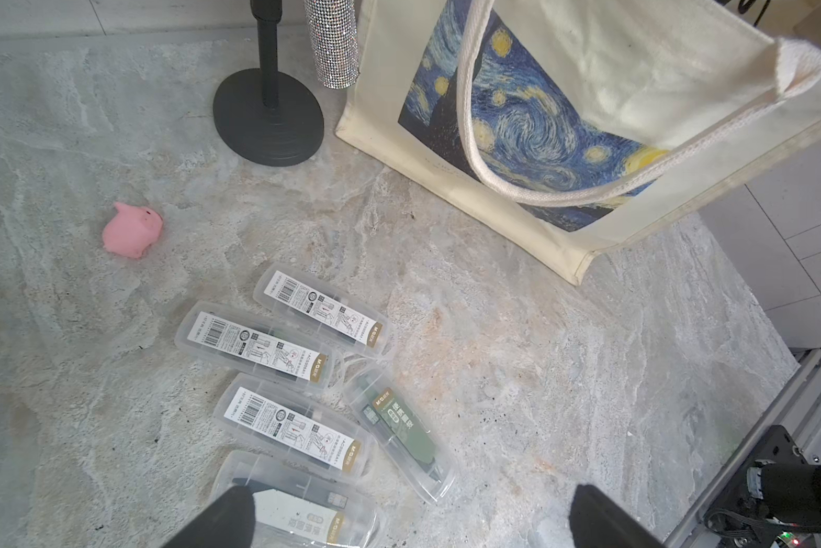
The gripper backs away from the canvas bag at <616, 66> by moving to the left.
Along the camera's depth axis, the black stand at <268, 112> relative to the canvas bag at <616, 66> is farther.
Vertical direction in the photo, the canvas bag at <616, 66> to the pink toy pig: down.
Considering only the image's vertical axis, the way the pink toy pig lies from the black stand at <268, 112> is down.
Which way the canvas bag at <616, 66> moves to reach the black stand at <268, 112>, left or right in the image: left.
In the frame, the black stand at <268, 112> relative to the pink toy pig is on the right.
